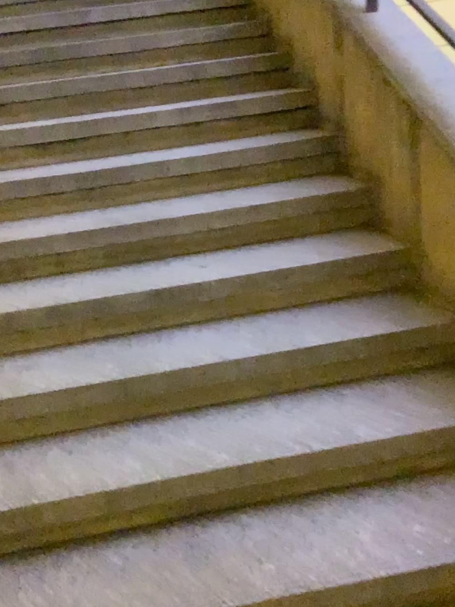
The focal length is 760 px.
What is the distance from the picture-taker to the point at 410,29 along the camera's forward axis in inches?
106

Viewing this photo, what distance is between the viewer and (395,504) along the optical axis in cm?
194

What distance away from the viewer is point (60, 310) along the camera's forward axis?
7.82 ft

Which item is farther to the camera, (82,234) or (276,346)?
(82,234)

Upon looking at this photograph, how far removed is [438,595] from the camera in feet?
5.87

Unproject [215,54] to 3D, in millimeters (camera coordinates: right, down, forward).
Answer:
(-57, -1167, 3645)

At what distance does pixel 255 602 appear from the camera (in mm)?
1672

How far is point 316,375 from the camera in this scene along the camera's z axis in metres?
2.27

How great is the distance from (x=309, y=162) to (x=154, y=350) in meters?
1.19

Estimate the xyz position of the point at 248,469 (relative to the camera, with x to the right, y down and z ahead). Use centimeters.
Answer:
(5, 42, 193)

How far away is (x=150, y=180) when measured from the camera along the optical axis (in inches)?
119

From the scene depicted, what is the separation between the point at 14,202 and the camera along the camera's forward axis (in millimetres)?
2889

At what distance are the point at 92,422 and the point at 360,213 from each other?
4.08 ft

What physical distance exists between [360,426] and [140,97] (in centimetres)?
197

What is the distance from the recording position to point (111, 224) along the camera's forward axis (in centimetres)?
272

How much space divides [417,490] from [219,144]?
1.73 m

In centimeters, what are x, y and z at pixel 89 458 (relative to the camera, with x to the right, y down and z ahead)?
(-37, 41, 200)

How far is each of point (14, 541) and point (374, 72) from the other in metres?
1.86

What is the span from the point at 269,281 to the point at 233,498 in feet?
2.60
